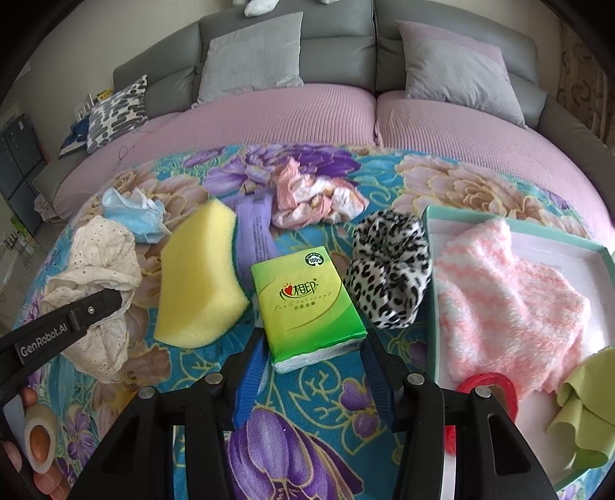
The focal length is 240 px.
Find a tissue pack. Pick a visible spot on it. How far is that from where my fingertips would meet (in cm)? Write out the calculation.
Where the fingertips would meet: pixel (313, 336), depth: about 12.9 cm
Tissue pack: pixel (312, 322), depth: about 11.0 cm
Forward = object depth - fingertip depth = 11.0 - 12.9 = -1.9 cm
Right of the fingertips: about -0.1 cm
Down from the fingertips: about -1.3 cm
Total distance = sqrt(forward^2 + right^2 + down^2) = sqrt((-1.9)^2 + (-0.1)^2 + (-1.3)^2) = 2.3 cm
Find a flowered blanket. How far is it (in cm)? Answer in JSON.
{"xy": [314, 438], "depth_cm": 11.6}
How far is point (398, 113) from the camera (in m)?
0.422
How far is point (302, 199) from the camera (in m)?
0.194
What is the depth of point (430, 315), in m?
0.138
